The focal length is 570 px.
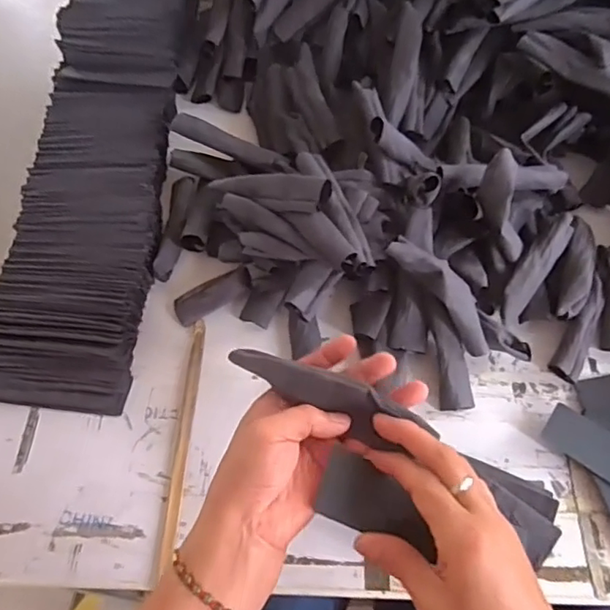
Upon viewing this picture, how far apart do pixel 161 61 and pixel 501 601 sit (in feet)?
2.313

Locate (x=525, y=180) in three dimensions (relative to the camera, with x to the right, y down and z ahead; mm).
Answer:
(243, -137, 626)

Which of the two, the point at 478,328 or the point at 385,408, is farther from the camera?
the point at 478,328

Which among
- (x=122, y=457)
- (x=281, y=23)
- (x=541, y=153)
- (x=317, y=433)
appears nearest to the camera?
(x=317, y=433)

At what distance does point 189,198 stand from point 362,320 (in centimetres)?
26.6

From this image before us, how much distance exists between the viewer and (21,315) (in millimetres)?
608

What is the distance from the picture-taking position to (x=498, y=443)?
56.3 cm

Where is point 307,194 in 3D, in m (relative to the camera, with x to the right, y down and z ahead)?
(0.003, -0.112, 0.577)

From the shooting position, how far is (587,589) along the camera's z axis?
1.603ft

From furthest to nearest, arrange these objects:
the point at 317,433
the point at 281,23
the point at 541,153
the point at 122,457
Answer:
the point at 281,23, the point at 541,153, the point at 122,457, the point at 317,433

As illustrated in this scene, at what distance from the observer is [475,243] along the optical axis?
0.637 metres

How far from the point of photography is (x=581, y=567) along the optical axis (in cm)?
50.1

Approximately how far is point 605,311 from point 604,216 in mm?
150

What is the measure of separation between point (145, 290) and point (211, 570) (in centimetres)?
37.9

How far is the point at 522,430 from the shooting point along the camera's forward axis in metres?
0.565

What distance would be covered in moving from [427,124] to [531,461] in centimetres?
42.7

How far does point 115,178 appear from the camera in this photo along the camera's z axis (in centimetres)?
67.4

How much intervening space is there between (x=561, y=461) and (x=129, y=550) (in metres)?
0.414

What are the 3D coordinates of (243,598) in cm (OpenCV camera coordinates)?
(-3.7, 17.6, 34.1)

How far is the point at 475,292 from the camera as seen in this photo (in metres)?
0.596

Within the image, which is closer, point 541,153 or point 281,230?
point 281,230

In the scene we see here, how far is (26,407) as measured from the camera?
589mm

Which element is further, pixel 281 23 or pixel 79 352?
pixel 281 23
